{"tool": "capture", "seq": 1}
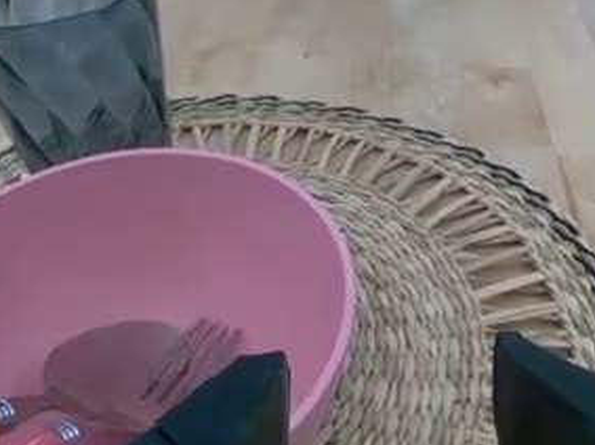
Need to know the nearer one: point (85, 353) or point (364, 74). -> point (85, 353)
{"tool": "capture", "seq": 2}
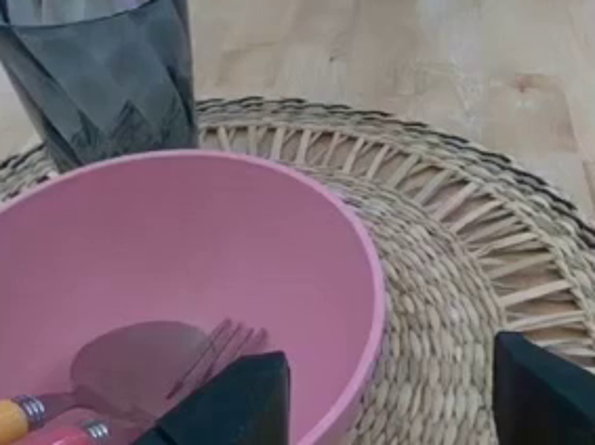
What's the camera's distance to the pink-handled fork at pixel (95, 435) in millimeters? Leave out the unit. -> 188
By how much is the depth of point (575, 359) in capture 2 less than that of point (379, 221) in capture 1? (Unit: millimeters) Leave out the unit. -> 66
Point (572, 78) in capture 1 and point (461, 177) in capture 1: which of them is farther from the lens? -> point (572, 78) in capture 1
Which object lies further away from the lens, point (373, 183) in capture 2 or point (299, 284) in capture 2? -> point (373, 183) in capture 2
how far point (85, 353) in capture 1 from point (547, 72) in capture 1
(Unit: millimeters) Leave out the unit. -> 333
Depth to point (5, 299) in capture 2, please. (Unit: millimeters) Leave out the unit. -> 242
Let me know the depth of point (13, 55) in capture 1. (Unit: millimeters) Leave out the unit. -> 269
